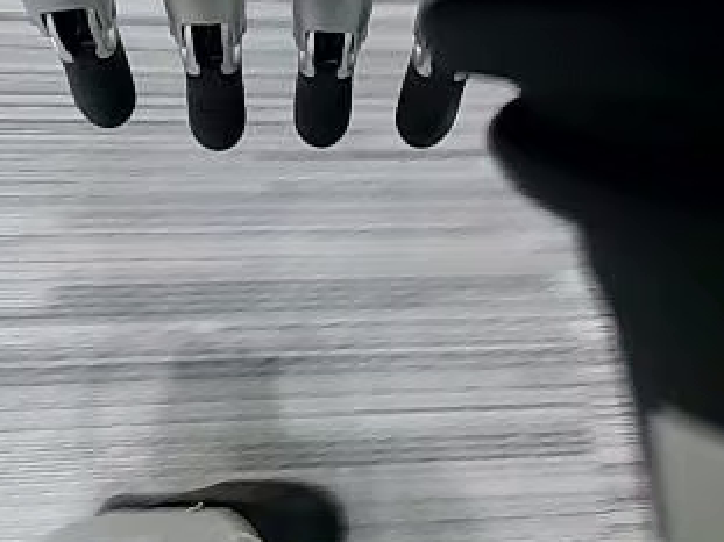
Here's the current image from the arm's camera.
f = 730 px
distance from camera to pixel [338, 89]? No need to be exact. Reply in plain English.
Depth: 191 mm.
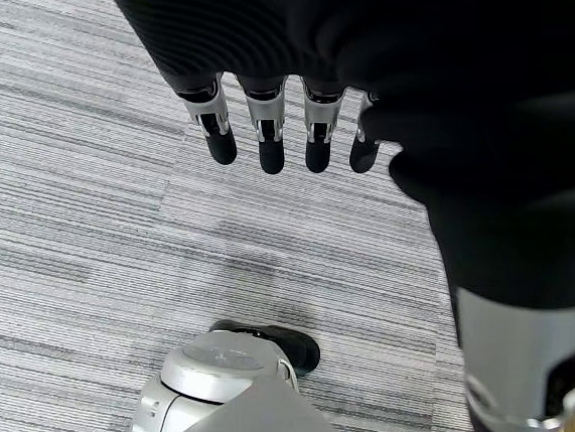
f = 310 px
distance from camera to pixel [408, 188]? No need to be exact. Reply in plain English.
Depth: 68 mm.
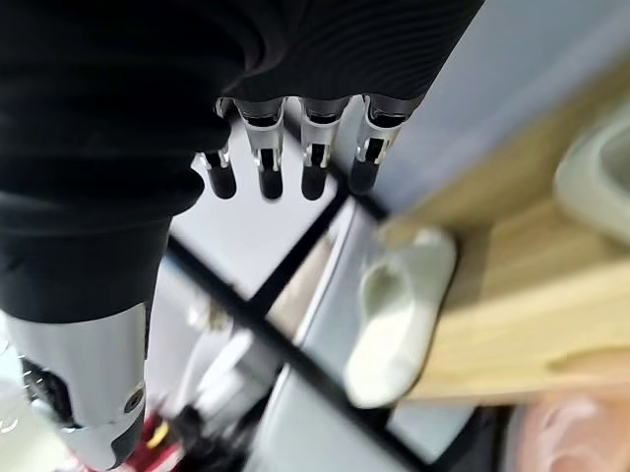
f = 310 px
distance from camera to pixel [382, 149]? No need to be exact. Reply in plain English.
Depth: 142 mm.
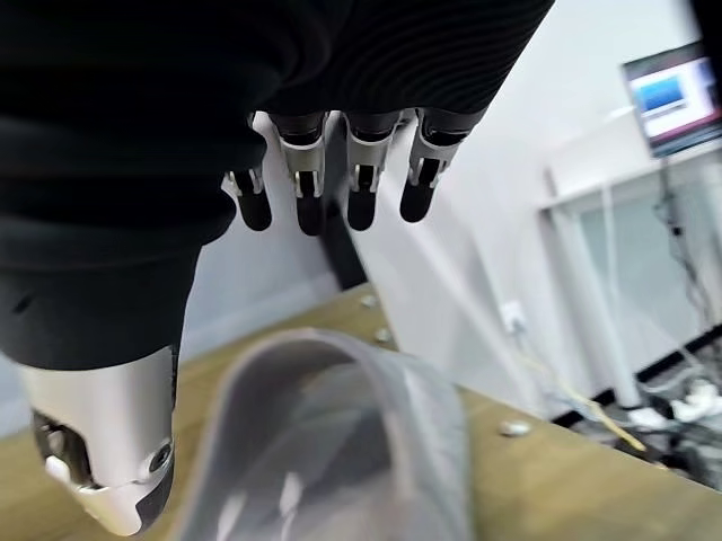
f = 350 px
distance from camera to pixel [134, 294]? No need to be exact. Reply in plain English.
Depth: 65 mm.
